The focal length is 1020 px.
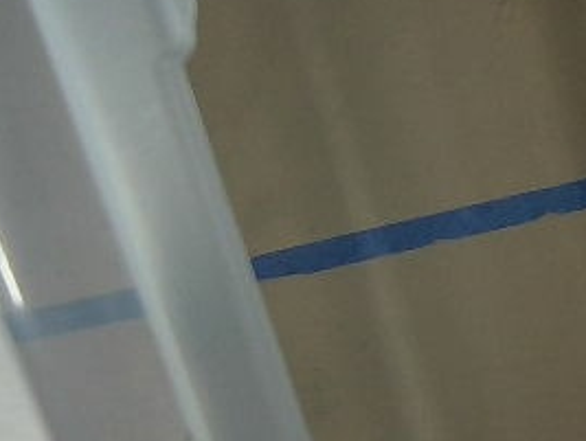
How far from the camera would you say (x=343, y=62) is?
31.0cm

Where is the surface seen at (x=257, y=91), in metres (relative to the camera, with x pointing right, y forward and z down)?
(-0.011, 0.316, -0.040)

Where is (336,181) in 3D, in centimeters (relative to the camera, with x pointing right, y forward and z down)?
(1.4, 32.3, -1.2)

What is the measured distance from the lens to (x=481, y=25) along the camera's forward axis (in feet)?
0.988

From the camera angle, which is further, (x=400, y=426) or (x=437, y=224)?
(x=400, y=426)

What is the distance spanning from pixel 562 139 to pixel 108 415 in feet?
0.573

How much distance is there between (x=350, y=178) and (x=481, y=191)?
0.042 m

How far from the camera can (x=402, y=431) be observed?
35.0cm

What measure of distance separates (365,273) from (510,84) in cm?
7.7

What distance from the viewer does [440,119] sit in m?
0.312

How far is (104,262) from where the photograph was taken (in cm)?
34.1

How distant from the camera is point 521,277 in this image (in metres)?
0.327

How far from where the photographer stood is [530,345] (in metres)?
0.334

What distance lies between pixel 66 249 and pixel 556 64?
0.539 ft

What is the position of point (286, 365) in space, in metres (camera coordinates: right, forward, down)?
(-0.001, 0.346, 0.047)

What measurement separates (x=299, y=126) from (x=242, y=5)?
41mm

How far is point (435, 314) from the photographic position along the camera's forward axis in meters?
0.334

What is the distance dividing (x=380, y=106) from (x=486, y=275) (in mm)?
65

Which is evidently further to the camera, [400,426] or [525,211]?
[400,426]

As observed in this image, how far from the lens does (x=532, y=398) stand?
0.340 metres
